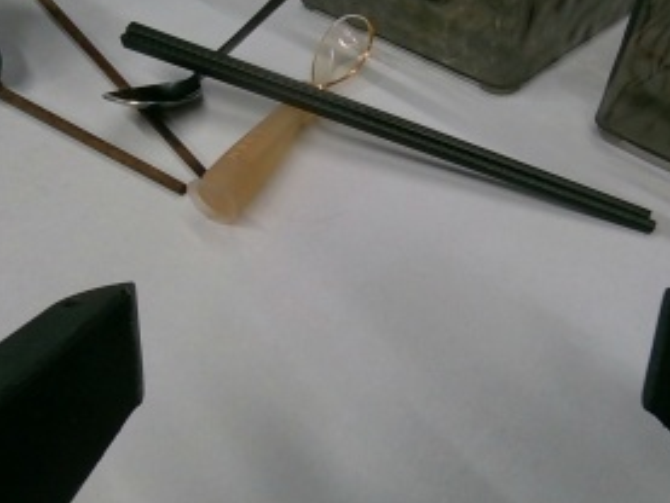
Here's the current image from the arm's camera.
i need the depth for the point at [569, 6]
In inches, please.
8.8

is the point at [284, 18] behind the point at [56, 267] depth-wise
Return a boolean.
true

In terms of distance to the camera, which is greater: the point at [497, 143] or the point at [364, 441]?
point at [497, 143]

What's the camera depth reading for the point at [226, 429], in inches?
5.7

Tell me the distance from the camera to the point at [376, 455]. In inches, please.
5.4

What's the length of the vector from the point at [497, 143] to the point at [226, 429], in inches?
5.9

